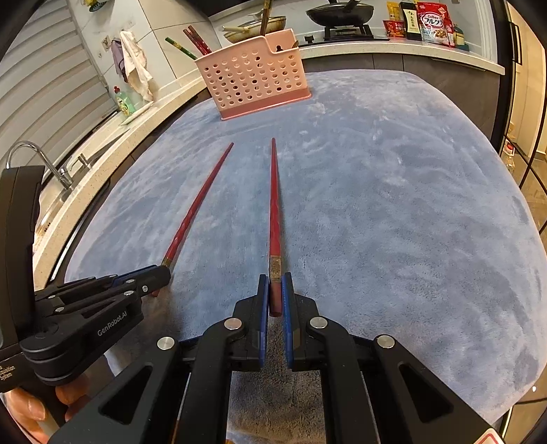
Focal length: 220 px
Prompt: Find the real distance, not the image one, between the spot at pixel (142,108) and the spot at pixel (142,310). Tell me briefly.
Response: Straight line: 95.6 cm.

Prompt: From this vantage point, how far off is the spot at pixel (142,310)? Tell me briefly.
Response: Close to 16.6 cm.

Prompt: Depth check: is the spot at pixel (420,210) in front of the spot at pixel (257,391) from the camera's point of view?
Response: no

Prompt: Does the spot at pixel (361,273) or the spot at pixel (173,95) sit farther from the camera? Tell me briefly.
Response: The spot at pixel (173,95) is more distant.

Prompt: Find the distance between the spot at pixel (428,320) and the camera. Tell me briefly.
Response: The camera is 10.0 cm from the spot at pixel (428,320).

Prompt: Guess how far the spot at pixel (142,108) is from the lens. Tell me briefly.
Response: Estimated at 75.1 cm.

